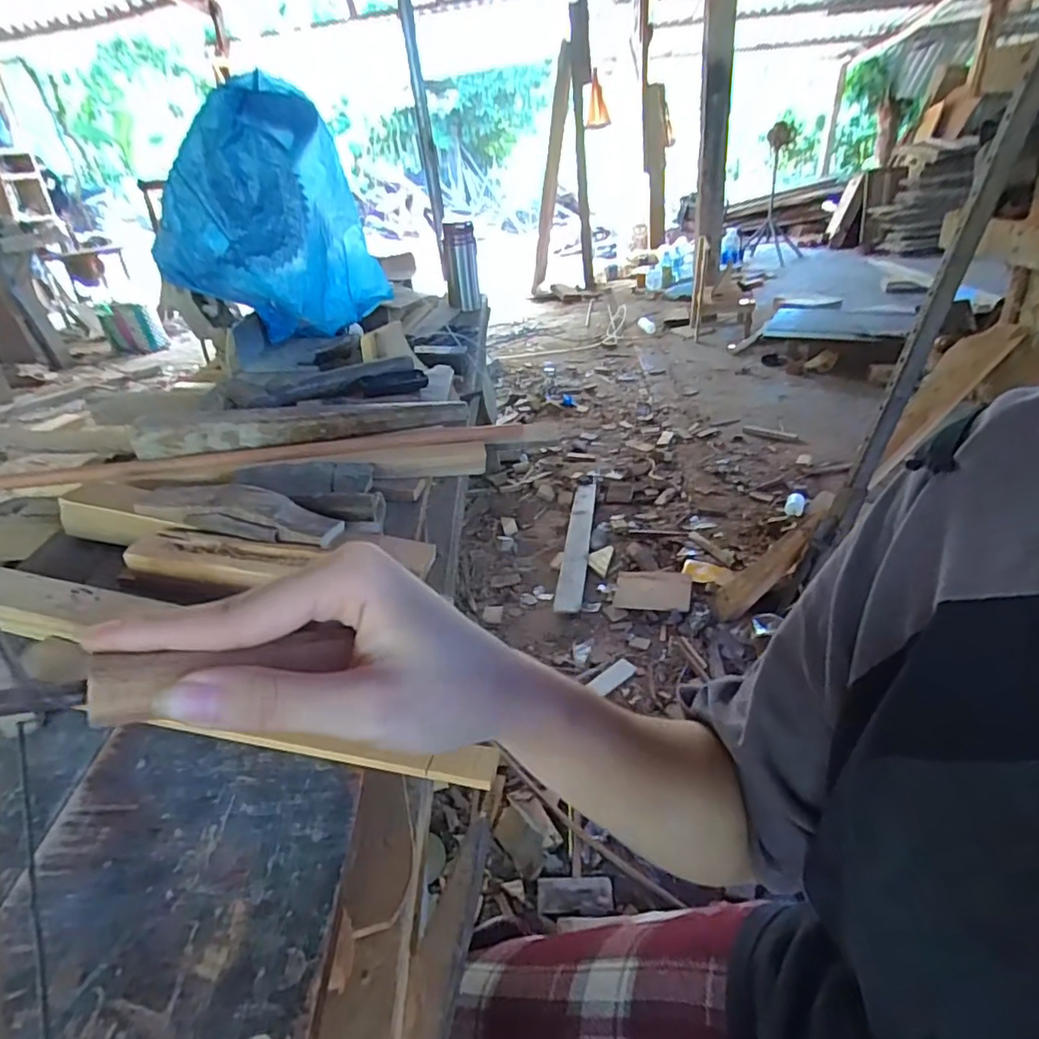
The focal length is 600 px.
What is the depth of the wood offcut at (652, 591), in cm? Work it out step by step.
Edges: (613, 591), (691, 591)
Physical span ≈ 20.7 cm
Span in the image = 691 − 613 = 78 px
Depth = focal length × physical span / span in the image = 600 × 20.7 / 78 = 159.2 cm
